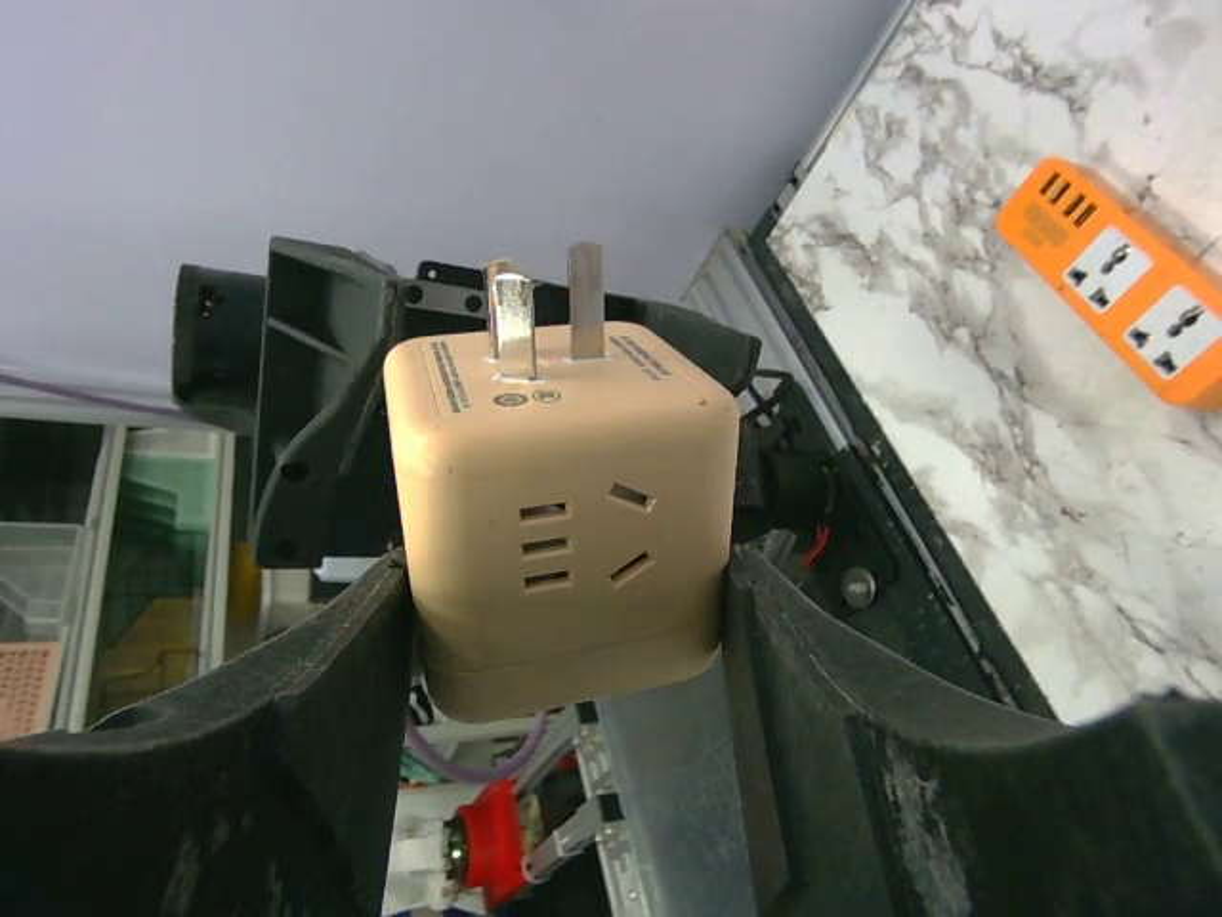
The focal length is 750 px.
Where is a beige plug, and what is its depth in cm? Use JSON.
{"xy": [566, 457], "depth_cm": 11.1}
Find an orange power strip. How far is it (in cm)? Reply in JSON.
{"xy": [1131, 281], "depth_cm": 37.3}
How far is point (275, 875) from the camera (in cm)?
7.0
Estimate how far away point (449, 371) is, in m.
0.126
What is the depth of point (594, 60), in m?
0.580
